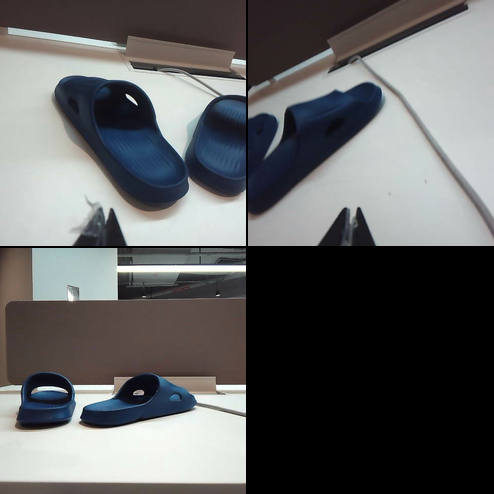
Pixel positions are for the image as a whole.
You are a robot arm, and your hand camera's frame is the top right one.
Of pixel x=419, y=44 and the long slipper at pixel x=315, y=148, which has the smaller depth? Answer: The long slipper at pixel x=315, y=148 is closer to the camera.
Please tell me the depth of pixel x=451, y=87 as seen from the camera. Report lengths in cm. Answer: Roughly 32.3 cm.
Guess how far pixel x=329, y=44 is from the lens. Report lengths in cm. Answer: It's about 70.9 cm away.
How far does the camera sit from pixel x=261, y=52, in cm? Answer: Maybe 77.3 cm.
What's the straight distance from pixel x=467, y=27 over to the long slipper at pixel x=315, y=148, in cm? Answer: approx 33.4 cm
Need depth of pixel x=467, y=27 from the camera. Report lengths in cm. Answer: It's 41.2 cm away.
What distance is pixel x=442, y=206 from the camera at, in cm? Answer: Roughly 21.4 cm from the viewpoint.
